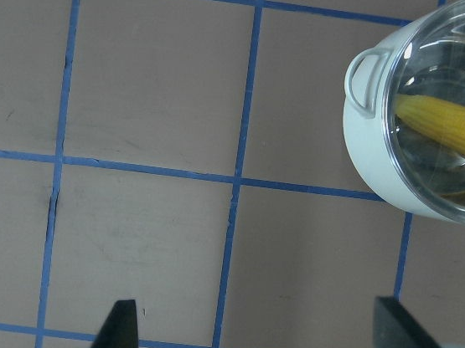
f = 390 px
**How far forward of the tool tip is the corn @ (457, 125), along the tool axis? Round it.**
0.28 m.

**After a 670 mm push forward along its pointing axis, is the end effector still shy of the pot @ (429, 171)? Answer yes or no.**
No.

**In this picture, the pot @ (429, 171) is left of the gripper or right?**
Right.

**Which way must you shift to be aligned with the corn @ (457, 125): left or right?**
Right.

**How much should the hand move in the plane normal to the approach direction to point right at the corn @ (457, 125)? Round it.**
Right by 0.25 m / up by 0.08 m.

